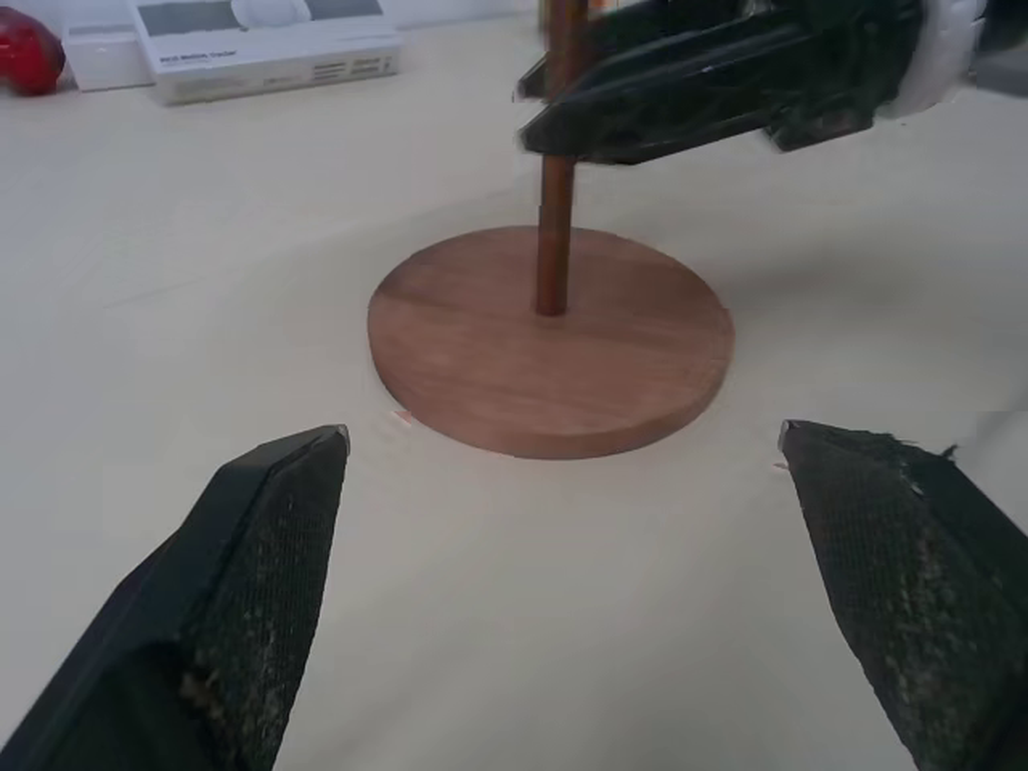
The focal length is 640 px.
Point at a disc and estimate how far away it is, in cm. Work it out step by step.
Position in the image: (604, 378)
Opposite edges: (371, 332), (731, 354)
Apparent size = sqrt((731 - 371)^2 + (354 - 332)^2) = 361 px
Physical size ≈ 12.7 cm
Distance = focal length * physical size / apparent size = 640 * 12.7 / 361 = 22.5 cm
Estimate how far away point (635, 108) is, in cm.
15.4
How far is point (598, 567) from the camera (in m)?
0.165
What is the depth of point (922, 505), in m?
0.068
